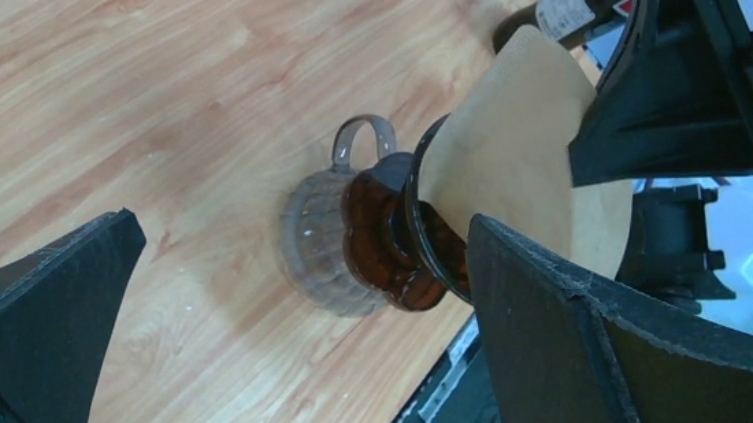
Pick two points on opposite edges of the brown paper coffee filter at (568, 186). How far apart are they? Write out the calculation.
Physical size ≈ 10.0 cm
Edges: (463, 104), (628, 233)
Size in pixels = √((628 - 463)² + (233 - 104)²) = 209 px
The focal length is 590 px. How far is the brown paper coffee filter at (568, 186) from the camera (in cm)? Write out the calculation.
Depth = focal length · physical size / size in pixels = 590 · 10.0 / 209 = 28.2 cm
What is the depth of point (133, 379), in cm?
36.2
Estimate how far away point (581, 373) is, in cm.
8.9
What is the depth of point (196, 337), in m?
0.39
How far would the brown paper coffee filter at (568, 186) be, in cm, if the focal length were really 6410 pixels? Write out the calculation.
Depth = focal length · physical size / size in pixels = 6410 · 10.0 / 209 = 306.7 cm
